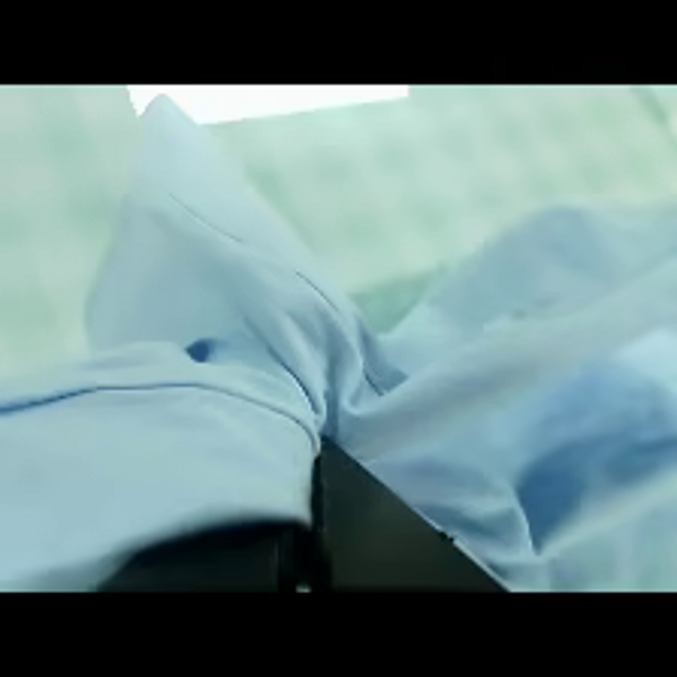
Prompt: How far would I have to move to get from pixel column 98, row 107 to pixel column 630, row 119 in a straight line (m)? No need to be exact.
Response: Just about 0.60 m.

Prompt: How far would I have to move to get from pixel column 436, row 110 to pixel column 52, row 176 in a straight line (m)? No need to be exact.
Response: Just about 0.39 m.

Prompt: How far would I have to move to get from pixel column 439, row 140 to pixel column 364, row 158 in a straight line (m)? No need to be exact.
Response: Just about 0.09 m.

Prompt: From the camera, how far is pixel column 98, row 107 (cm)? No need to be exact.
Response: I'd say 62 cm.

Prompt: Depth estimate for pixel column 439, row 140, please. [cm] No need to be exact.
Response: Maybe 74 cm.

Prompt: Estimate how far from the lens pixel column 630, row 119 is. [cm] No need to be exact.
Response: It's 84 cm away.

